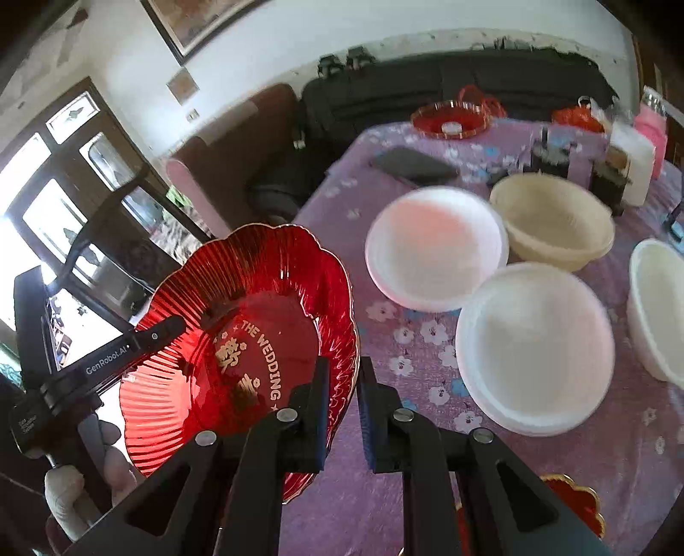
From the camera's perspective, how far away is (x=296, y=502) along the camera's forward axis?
173mm

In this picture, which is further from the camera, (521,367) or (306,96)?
(306,96)

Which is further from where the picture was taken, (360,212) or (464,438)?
(360,212)

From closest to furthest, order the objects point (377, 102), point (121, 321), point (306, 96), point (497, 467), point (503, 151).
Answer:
1. point (497, 467)
2. point (503, 151)
3. point (121, 321)
4. point (377, 102)
5. point (306, 96)

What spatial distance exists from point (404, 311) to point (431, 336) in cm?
3.8

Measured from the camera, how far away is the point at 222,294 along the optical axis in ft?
0.689

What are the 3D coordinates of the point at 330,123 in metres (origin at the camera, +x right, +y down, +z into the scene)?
(-0.043, -0.958, 1.242)

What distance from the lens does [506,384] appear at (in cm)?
16.5

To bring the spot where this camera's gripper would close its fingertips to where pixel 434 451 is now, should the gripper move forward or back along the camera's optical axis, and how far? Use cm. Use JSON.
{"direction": "back", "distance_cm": 7.2}

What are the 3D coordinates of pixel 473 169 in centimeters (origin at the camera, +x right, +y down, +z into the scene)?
(20.5, -19.2, 32.8)

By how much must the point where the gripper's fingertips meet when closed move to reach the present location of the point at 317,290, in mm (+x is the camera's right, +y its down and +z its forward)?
(-14, -39, 40)

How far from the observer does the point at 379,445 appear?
66 millimetres

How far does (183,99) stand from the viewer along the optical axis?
1517 mm

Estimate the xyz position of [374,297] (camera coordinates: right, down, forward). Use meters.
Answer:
(0.037, 0.002, 0.265)

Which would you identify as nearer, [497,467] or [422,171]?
[497,467]

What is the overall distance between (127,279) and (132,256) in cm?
257.6

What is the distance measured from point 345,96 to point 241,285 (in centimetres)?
140.6

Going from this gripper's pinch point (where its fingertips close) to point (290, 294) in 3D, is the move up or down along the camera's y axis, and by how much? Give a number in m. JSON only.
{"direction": "up", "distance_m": 0.037}

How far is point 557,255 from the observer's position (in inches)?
6.19

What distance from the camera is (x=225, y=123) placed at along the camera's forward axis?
1.010 m

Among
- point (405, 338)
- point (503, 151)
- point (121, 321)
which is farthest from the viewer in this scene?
point (121, 321)

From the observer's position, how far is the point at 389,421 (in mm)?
74

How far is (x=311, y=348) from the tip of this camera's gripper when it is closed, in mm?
48

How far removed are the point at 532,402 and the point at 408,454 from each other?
0.530 ft

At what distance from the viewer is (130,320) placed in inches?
86.11

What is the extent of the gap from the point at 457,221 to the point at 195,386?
28.5 centimetres

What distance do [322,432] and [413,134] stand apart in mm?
537
